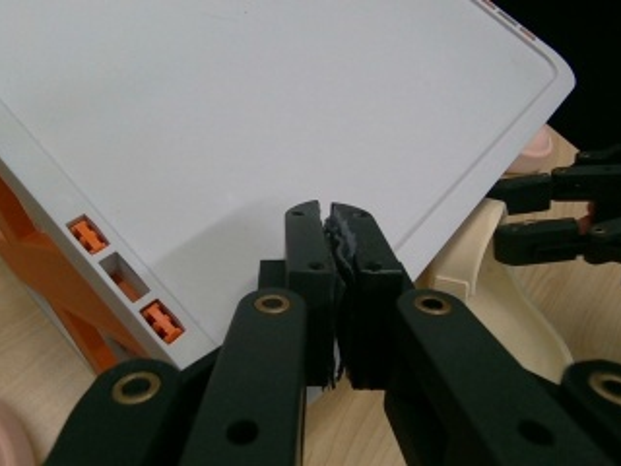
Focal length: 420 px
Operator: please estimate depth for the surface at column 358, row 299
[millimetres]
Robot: 79 mm.
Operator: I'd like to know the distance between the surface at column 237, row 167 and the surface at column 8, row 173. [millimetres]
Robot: 57 mm.
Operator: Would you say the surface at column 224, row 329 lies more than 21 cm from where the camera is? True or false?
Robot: False.
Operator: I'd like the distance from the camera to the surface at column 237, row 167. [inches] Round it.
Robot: 5 in.
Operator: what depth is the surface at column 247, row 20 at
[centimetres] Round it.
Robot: 16 cm.
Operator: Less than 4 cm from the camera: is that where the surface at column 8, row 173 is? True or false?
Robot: False.
